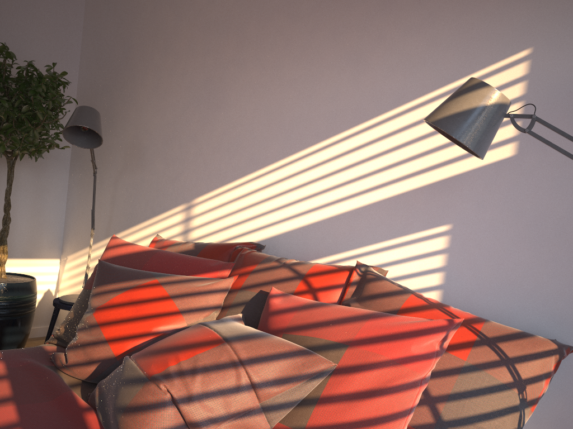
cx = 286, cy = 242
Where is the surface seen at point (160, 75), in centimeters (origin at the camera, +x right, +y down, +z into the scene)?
(-79, -105, 313)

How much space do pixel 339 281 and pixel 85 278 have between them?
1902 mm

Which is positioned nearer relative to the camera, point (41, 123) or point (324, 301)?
point (324, 301)

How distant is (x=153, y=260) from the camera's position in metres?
2.24

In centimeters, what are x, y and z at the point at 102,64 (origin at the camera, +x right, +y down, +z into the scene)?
(-133, -129, 359)

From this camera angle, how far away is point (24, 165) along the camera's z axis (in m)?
3.61

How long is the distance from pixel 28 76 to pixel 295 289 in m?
2.38

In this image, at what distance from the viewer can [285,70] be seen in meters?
2.46

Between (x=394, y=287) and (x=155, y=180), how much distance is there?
6.25 ft

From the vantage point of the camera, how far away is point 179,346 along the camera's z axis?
4.72ft

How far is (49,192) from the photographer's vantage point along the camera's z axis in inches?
148

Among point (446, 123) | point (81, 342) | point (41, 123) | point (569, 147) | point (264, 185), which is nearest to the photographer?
point (446, 123)

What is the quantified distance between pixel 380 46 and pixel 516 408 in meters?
1.51

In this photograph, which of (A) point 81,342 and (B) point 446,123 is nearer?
(B) point 446,123

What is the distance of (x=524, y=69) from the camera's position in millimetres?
1741

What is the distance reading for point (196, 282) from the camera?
2021mm

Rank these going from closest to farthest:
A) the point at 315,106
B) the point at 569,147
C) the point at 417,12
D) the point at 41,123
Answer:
the point at 569,147 → the point at 417,12 → the point at 315,106 → the point at 41,123

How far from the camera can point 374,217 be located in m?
2.11

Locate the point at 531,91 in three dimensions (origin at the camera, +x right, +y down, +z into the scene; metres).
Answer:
(0.85, -0.52, 1.72)

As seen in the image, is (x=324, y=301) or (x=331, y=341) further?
(x=324, y=301)

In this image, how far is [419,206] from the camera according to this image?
6.49 ft

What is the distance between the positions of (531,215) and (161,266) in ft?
4.93

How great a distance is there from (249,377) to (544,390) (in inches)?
35.9
